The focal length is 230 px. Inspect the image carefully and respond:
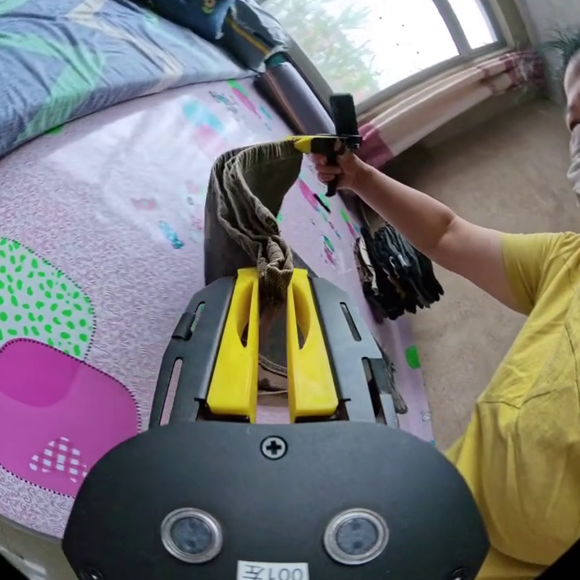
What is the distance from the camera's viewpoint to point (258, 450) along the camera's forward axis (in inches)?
1.91

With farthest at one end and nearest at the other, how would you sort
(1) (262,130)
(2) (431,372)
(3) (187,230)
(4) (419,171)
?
(4) (419,171)
(2) (431,372)
(1) (262,130)
(3) (187,230)

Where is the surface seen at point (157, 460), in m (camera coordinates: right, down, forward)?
(-0.032, 0.043, 0.043)

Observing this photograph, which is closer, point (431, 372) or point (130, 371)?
point (130, 371)

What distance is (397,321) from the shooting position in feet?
4.599

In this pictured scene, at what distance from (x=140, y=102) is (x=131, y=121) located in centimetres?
7.8

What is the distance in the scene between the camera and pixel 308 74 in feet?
4.683

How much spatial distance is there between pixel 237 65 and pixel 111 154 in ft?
3.259

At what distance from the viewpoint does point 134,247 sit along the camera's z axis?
253mm

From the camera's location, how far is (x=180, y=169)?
364 millimetres

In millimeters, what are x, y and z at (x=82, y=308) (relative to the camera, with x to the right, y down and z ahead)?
(-210, 24, 177)

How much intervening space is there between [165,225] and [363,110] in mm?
2257

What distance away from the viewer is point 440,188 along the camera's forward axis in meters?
1.575

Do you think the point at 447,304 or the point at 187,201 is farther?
the point at 447,304

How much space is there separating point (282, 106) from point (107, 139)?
130.6 centimetres

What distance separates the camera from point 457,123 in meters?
1.523

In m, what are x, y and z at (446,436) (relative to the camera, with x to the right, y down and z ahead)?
(0.816, 0.785, 0.913)

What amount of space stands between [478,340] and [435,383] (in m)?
0.341

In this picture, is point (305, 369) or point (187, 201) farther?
point (187, 201)

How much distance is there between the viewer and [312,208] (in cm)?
91.9

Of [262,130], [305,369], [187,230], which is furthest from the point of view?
[262,130]

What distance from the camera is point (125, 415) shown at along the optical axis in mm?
177

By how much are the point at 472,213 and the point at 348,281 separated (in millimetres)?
1254
